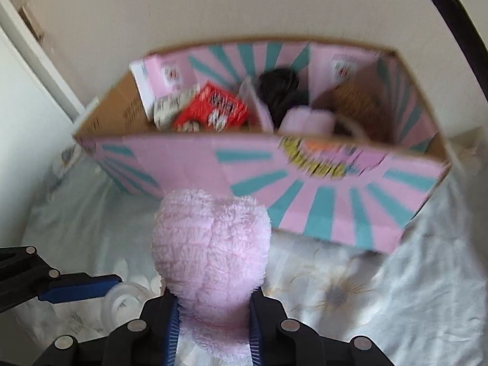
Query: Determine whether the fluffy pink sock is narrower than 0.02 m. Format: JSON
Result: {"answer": false}
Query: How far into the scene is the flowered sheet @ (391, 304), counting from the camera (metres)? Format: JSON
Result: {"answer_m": 0.15}
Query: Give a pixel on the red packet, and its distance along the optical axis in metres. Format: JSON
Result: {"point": [212, 113], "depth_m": 0.21}
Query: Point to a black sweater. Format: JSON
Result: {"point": null}
